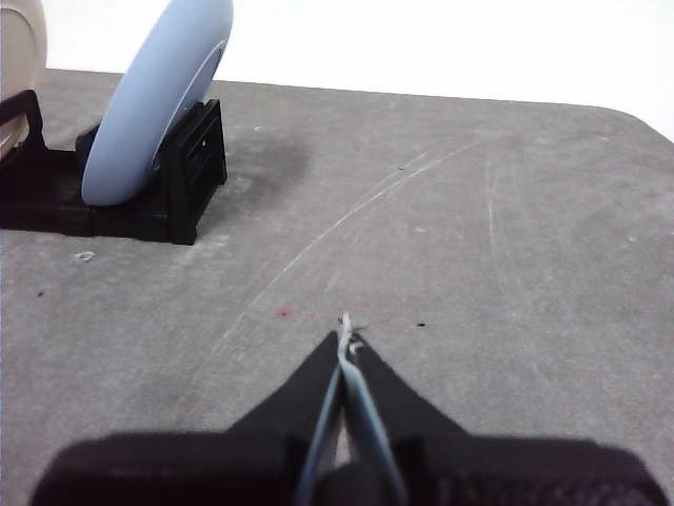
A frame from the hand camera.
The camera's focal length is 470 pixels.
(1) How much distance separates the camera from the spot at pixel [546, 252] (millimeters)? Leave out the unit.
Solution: 392
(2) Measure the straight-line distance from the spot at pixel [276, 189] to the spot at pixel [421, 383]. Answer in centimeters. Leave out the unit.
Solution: 25.2
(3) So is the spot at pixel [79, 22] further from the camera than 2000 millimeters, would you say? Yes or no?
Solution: No
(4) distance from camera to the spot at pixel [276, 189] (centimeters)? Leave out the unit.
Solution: 45.3
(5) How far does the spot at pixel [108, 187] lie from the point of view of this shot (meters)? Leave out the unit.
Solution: 0.320
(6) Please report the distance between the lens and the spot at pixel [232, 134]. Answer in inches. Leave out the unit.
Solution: 22.0
